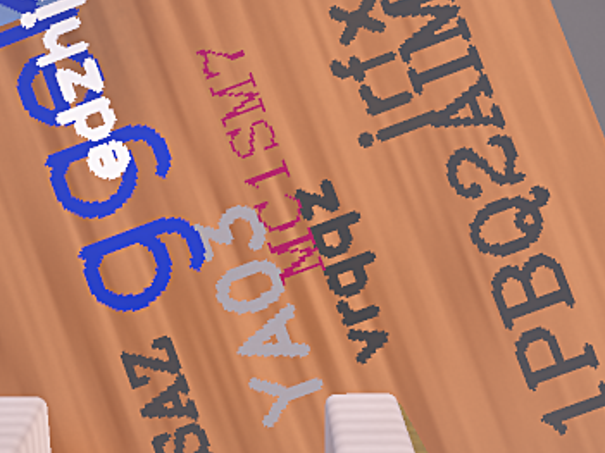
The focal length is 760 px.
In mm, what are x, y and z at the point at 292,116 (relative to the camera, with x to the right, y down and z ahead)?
(-2, -22, 152)

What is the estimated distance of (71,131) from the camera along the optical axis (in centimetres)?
15.1

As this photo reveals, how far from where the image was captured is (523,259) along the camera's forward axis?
0.155 m

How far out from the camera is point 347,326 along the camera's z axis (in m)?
0.155

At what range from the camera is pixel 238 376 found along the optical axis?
0.509 ft

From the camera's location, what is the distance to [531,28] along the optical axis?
6.00 inches

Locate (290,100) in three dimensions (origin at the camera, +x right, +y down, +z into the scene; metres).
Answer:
(-0.002, -0.025, 0.152)

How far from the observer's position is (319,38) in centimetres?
15.1

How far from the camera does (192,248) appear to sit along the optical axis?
6.04 inches

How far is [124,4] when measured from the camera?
0.150m

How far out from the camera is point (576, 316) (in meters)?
0.156
